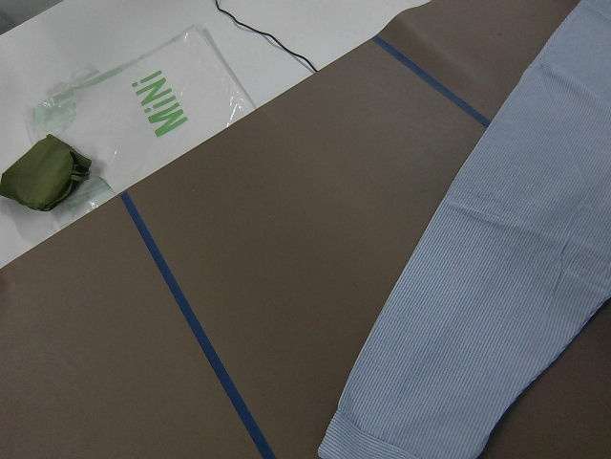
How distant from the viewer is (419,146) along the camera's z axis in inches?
20.50

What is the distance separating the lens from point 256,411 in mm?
414

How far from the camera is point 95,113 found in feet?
2.584

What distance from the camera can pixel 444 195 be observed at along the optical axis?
48.6 cm

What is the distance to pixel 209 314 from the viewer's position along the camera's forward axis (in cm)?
46.7

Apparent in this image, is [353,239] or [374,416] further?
[353,239]

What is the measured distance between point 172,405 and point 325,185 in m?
0.284

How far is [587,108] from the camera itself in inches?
19.97

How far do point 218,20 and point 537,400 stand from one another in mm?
819

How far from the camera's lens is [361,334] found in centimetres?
43.1

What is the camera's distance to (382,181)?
1.666 ft

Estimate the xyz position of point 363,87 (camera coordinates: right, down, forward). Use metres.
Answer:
(0.074, -0.188, 0.578)

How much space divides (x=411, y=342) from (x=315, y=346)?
9.2 centimetres

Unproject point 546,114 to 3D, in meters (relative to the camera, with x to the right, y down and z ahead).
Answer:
(0.278, -0.136, 0.512)

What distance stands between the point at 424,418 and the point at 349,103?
37.7cm

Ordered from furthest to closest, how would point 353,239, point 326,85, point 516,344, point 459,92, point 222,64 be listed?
point 222,64 → point 326,85 → point 459,92 → point 353,239 → point 516,344

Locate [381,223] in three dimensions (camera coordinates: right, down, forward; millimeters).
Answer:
(82, -10, 483)

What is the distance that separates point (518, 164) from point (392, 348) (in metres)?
0.249

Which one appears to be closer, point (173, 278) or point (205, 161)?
point (173, 278)

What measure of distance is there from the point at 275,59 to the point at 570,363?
0.641 m

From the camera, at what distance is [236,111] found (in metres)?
0.735

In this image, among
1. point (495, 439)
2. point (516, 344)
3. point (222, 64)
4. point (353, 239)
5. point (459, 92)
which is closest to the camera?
point (495, 439)

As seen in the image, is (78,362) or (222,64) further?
(222,64)
